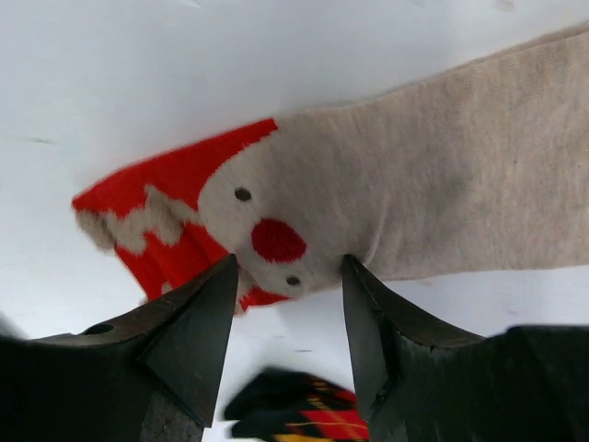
What's the depth to point <242, 326>, in millimeters? Reply in plain English. Answer: Point <242, 326> sits about 191 mm away.
Compute the depth of point <242, 78> in camera coordinates. Measure in millimeters. Reply in plain English. Answer: Around 116 mm.
dist point <410, 59> to point <503, 200>, in millimeters? Reply in plain English. Answer: The distance is about 58 mm.
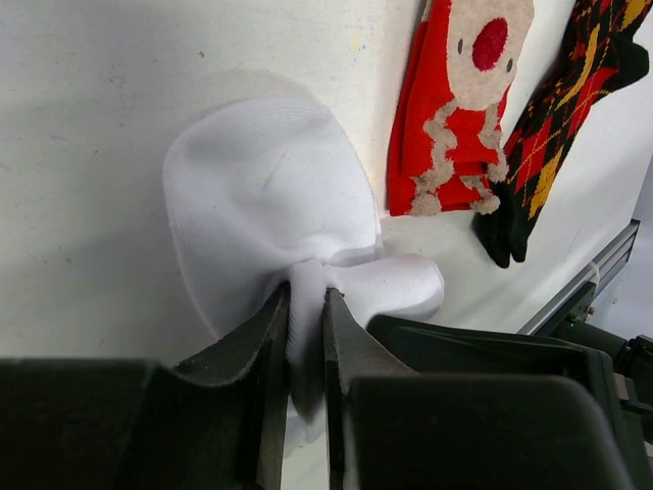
What's the depth to point <273, 326>, in millimeters? Reply in plain English. Answer: Point <273, 326> sits about 101 mm away.
Compute the depth of point <590, 30> in camera coordinates. Measure in millimeters. Reply in plain English. Answer: Around 246 mm.
dist point <273, 326> to point <139, 44>, in millimeters? Reply in plain English. Answer: The distance is about 79 mm.
